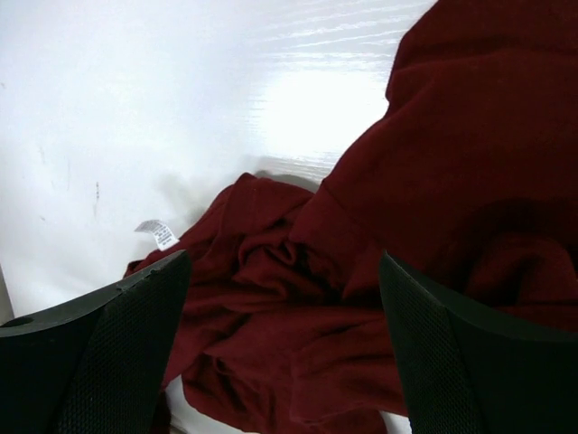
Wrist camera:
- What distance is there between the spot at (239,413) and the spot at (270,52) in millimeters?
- Around 322 mm.
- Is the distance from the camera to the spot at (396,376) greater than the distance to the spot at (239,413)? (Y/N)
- N.
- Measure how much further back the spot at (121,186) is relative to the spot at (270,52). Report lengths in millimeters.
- Around 122 mm.
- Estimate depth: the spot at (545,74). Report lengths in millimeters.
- Around 167 mm.
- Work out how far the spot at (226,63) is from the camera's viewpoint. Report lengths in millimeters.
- Around 264 mm.
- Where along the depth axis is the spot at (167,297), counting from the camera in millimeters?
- Around 124 mm.
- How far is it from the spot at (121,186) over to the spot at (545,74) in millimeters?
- Around 363 mm.
